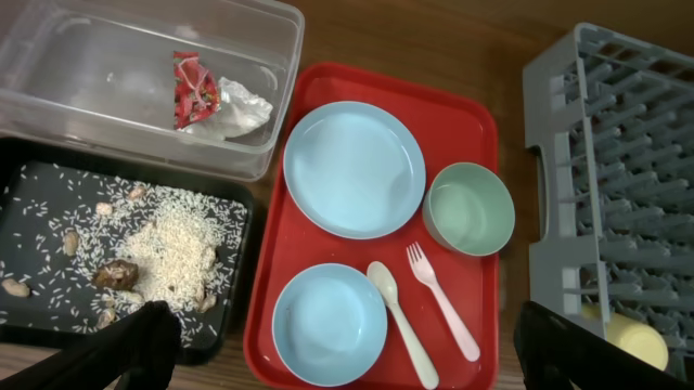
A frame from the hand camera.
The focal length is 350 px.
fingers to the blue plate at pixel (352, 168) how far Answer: about 37.3 cm
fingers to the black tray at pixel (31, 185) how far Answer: about 43.8 cm
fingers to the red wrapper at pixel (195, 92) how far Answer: about 38.4 cm
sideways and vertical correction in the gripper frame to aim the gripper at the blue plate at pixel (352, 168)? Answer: right 0.7 cm, down 9.8 cm
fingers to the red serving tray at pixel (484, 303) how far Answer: about 40.6 cm
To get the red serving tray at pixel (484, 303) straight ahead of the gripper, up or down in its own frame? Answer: down
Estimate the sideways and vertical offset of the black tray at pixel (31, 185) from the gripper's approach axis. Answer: left 33.7 cm, down 8.1 cm
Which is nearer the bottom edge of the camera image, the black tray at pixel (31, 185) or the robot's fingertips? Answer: the robot's fingertips
